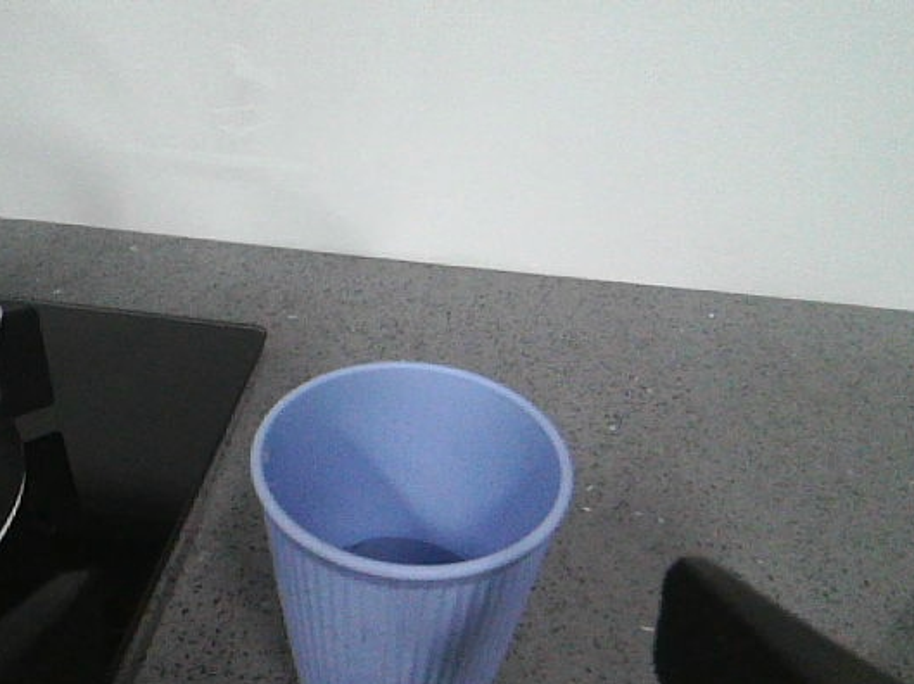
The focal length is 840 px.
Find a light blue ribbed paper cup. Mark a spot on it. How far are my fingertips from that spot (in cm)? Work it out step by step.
Where the fingertips would meet: at (393, 626), depth ≈ 11.7 cm
Light blue ribbed paper cup: at (391, 467), depth ≈ 26.6 cm
Forward = object depth − fingertip depth = 26.6 − 11.7 = 14.9 cm
Right of the fingertips ≈ 0.0 cm
Down from the fingertips ≈ -1.0 cm
Distance = √(forward² + right² + down²) = √(14.9² + 0.0² + (-1.0)²) = 14.9 cm
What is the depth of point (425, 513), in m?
0.276
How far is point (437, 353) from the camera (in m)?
0.456
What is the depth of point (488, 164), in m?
0.506
